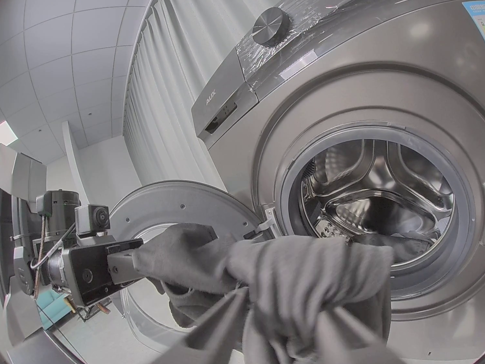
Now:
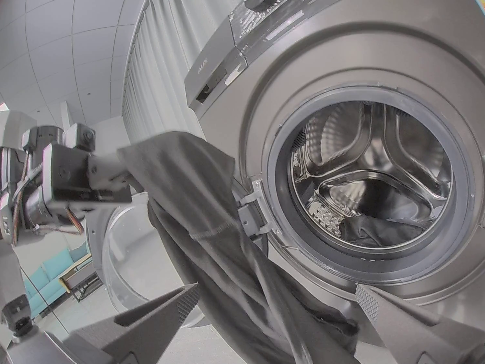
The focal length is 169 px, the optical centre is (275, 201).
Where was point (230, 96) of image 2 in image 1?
[241, 130]
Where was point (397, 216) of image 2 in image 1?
[402, 229]
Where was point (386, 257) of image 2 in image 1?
[396, 274]
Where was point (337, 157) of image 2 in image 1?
[342, 177]
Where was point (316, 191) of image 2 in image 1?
[323, 210]
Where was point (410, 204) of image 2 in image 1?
[414, 217]
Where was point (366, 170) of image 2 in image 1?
[370, 189]
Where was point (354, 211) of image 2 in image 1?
[361, 226]
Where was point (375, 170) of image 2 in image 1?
[380, 188]
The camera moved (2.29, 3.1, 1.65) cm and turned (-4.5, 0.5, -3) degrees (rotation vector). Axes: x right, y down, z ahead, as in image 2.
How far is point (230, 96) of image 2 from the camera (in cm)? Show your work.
Same point in image 1: (241, 130)
Lens distortion: too large to triangulate
Estimated depth: about 28.0 cm
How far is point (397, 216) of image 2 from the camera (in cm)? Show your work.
Same point in image 1: (402, 229)
Lens distortion: too large to triangulate
Estimated depth: about 49.0 cm
